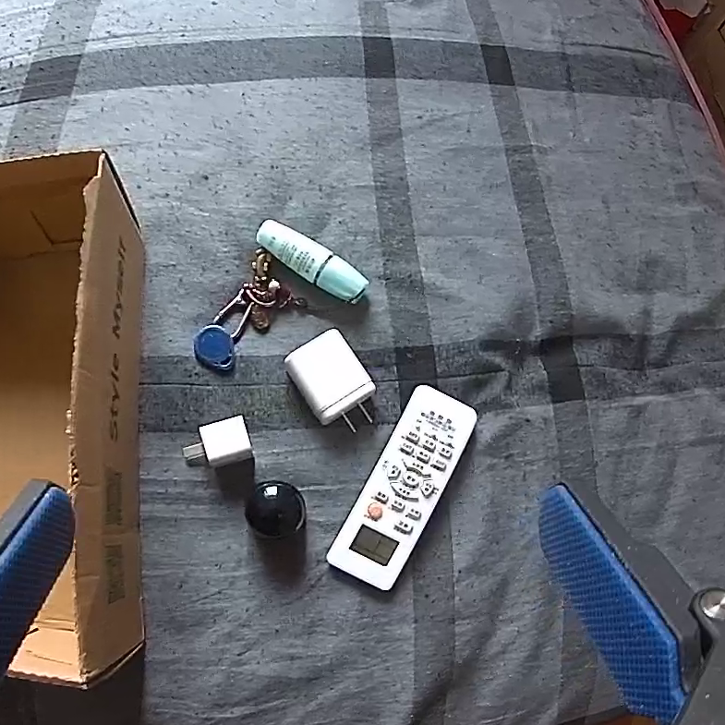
- the big charger near [329, 373] - width: 1.8in.
- camera depth of the small charger near [223, 443]: 13.8in.
- Euclidean distance the small charger near [223, 443] to the remote near [404, 486]: 4.7in.
- farther target (the mint tube near [311, 260], the black ball near [273, 508]): The mint tube.
- the black ball near [273, 508]–the mint tube near [311, 260] distance: 6.7in.
